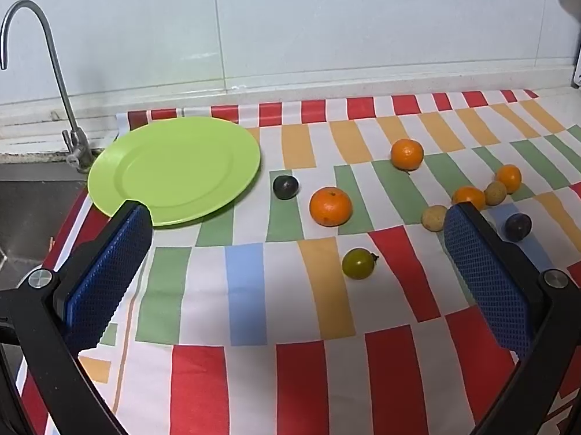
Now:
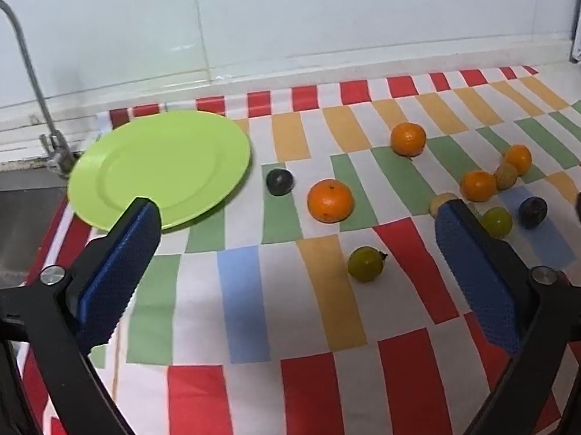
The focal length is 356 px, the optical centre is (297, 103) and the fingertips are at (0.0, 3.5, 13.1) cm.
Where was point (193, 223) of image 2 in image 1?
[204, 220]
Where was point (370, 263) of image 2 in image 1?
[362, 263]
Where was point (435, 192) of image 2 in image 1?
[428, 204]
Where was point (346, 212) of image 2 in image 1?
[345, 217]
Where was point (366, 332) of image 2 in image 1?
[355, 325]
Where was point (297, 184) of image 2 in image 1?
[301, 190]
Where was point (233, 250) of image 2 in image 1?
[240, 246]
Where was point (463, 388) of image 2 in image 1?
[442, 381]
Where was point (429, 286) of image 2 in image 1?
[414, 287]
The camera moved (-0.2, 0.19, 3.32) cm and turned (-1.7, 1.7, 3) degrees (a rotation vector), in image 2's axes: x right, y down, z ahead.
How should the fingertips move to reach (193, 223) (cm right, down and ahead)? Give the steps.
Same point in image 1: (204, 220)
Lens distortion: small
Corrected for the turn = (204, 220) rotated by (1.7, -1.7, -3) degrees = (200, 214)
Shift in y = 214 - 223 = -9 px, too small to triangulate
Depth ≈ 31.8 cm
Right of the camera ≈ -10.0 cm
Down from the camera ≈ 11.5 cm
Offset = (right, down, depth) - fingertips = (-10.0, 11.5, 31.8) - (0.0, 3.5, 13.1) = (-10.0, 8.0, 18.7) cm
Between the fingers? no
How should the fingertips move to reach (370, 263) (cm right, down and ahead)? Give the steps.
Same point in image 1: (362, 263)
Lens distortion: large, but it has little effect on this depth
Corrected for the turn = (362, 263) rotated by (1.7, -1.7, -3) degrees = (358, 246)
Shift in y = 246 - 263 = -17 px
Pixels from centre = 246 - 103 = 143 px
Depth = (focal length * move down - pixels from centre * move ahead) / shift = (356 * 0.19 - 143 * 3.32) / (-17) = (67.64 - 474.76) / (-17) = -407.12 / (-17) = 23.9 cm
Right of the camera ≈ 5.4 cm
Down from the camera ≈ 11.8 cm
Offset = (right, down, depth) - fingertips = (5.4, 11.8, 23.9) - (0.0, 3.5, 13.1) = (5.4, 8.3, 10.8) cm
Between the fingers? no
